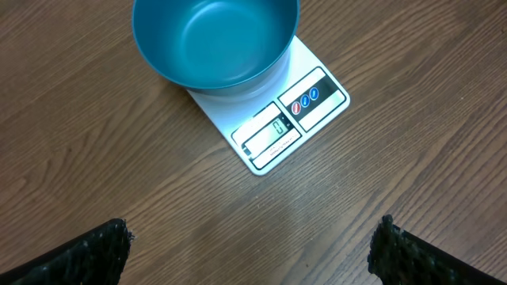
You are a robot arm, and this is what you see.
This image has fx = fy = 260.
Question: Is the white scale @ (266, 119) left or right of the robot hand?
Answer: Right, judging by the image.

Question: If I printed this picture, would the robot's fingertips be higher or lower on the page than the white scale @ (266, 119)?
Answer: In the picture, the robot's fingertips appear lower than the white scale @ (266, 119).

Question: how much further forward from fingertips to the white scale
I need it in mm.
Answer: Roughly 221 millimeters ahead of the tips.

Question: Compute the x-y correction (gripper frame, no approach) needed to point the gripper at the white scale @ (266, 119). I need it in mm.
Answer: The gripper should go 14 millimeters to the right and 38 millimeters down.

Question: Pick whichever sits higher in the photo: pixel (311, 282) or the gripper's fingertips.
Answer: The gripper's fingertips are higher in the photo.

